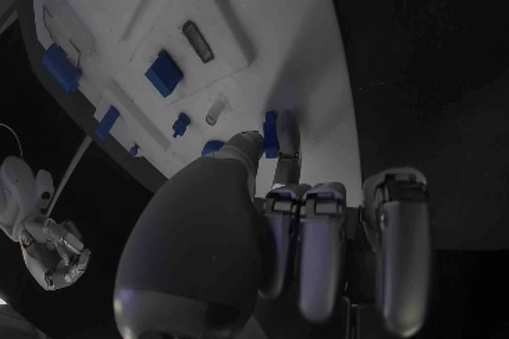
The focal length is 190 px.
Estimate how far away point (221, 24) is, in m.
0.091
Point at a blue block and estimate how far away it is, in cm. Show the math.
Position in the image: (164, 75)
Edges: (154, 62), (175, 86)
Size in pixels = √((175 − 154)² + (86 − 62)²) = 32 px
Actual size ≈ 2.1 cm
Distance from the camera = focal length × actual size / size in pixels = 190 × 2.1 / 32 = 12.5 cm
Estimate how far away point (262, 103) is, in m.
0.137
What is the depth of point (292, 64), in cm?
10.4
